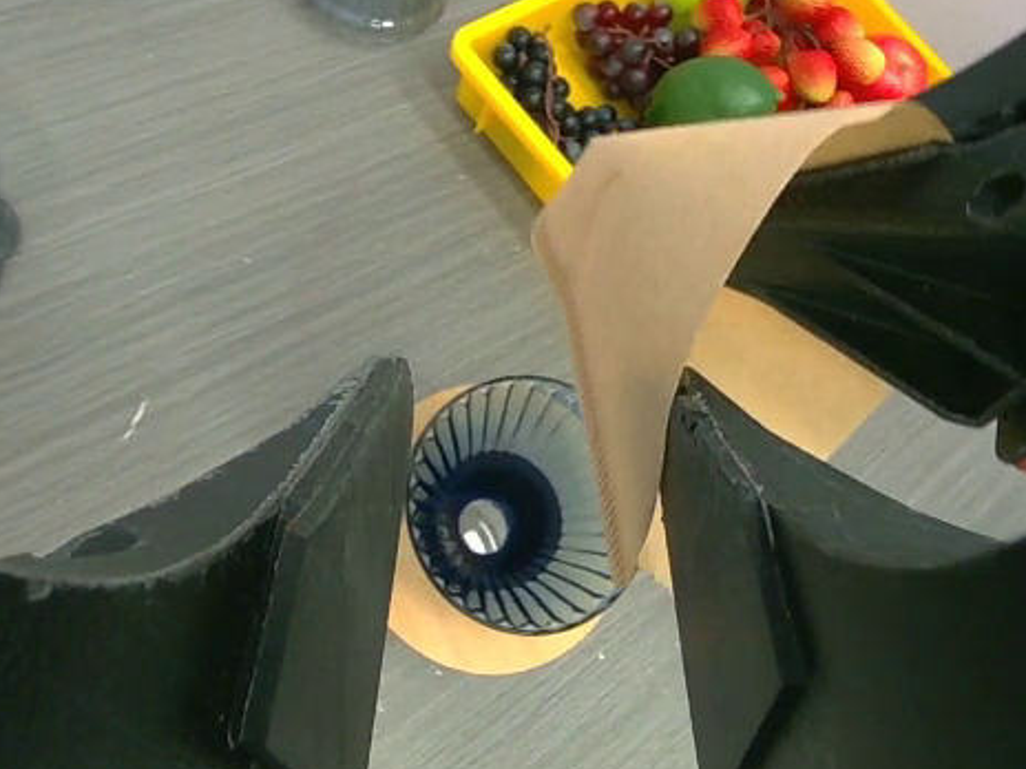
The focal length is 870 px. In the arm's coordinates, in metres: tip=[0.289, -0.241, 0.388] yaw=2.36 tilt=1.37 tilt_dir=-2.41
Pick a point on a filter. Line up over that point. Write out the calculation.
Filter: pixel (507, 533)
Where the gripper would land: (327, 619)
Error right in the picture ~ 0.064 m
Error up in the picture ~ 0.025 m
Picture right, in the arm's axes = (cos(yaw), sin(yaw)) = (cos(2.36), sin(2.36)) = (-0.710, 0.704)
Picture up, in the arm's axes = (-sin(yaw), cos(yaw)) = (-0.704, -0.710)
Move = error right * picture right + error up * picture up = 0.064 * (-0.710, 0.704) + 0.025 * (-0.704, -0.710) = (-0.063, 0.027) m
Goal = tip + move = (0.289, -0.241) + (-0.063, 0.027) = (0.226, -0.214) m
Length of the move = sqrt((-0.063)**2 + 0.027**2) = 0.069 m
Lined up before moving (within 0.02 m)? 0.069 >= 0.02, so no
